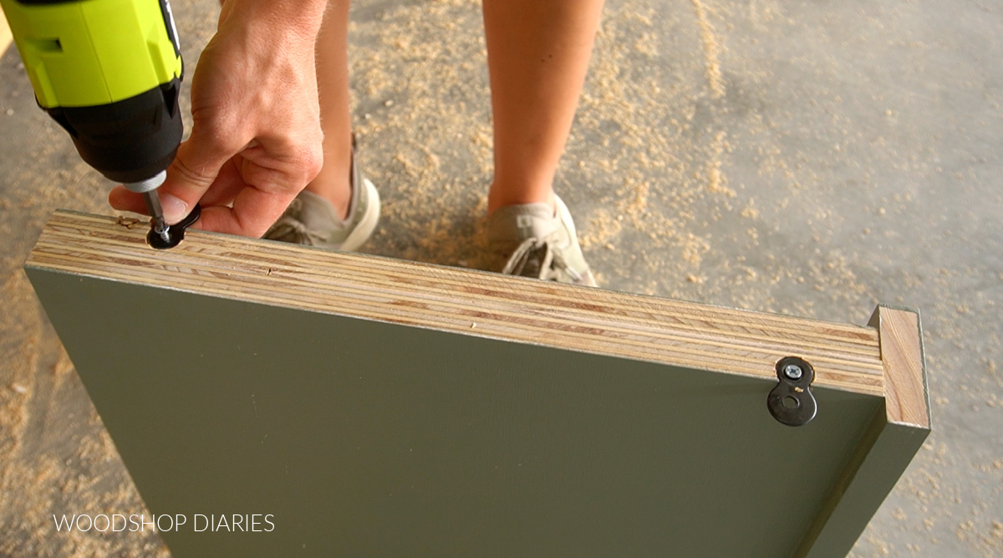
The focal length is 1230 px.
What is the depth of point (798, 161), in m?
1.365
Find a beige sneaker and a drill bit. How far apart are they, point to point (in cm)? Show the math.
Beige sneaker: pixel (327, 221), depth ≈ 119.8 cm
Drill bit: pixel (152, 202), depth ≈ 68.9 cm
Difference across the image ≈ 2.9 cm
Depth difference = 119.8 - 68.9 = 50.9 cm
Total distance = √(difference across the image² + depth difference²) = √(2.9² + 50.9²) = 51.0 cm
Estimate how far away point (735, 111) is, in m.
1.416
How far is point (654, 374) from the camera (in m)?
0.664
